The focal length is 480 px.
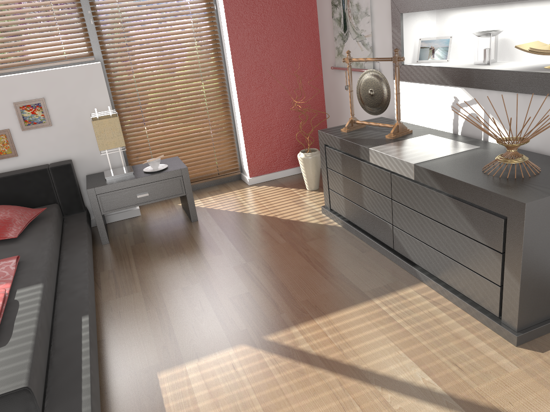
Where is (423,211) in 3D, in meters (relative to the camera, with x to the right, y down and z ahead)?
(0.72, 0.02, 2.30)

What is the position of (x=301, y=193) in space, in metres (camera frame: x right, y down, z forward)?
(0.21, -0.10, 3.86)

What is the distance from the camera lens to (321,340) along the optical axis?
82.2 inches

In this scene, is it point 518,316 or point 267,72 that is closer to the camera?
point 518,316

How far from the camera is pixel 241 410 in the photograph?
177 centimetres

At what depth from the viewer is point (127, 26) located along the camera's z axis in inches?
144

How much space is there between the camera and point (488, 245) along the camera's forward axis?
1.94 metres

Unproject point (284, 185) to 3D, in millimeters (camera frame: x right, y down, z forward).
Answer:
(81, -173, 4098)

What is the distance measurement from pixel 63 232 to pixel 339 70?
2.43 m

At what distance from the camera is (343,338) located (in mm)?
2082

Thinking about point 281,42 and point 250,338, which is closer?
point 250,338

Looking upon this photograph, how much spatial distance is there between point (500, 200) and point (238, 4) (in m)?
2.75

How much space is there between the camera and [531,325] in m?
1.93

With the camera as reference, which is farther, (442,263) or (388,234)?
(388,234)

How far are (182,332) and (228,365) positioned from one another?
0.37 metres

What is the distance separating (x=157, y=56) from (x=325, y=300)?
8.21 ft

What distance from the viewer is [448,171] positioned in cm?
212

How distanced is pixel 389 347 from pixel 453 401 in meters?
0.36

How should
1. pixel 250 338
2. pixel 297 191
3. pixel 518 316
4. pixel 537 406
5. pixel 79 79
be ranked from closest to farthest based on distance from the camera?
pixel 537 406 < pixel 518 316 < pixel 250 338 < pixel 79 79 < pixel 297 191

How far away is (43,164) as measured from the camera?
350 cm

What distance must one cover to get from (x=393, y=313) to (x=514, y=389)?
0.61 meters

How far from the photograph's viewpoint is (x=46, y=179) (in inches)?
132

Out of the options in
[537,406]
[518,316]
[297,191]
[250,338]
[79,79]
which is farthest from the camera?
[297,191]
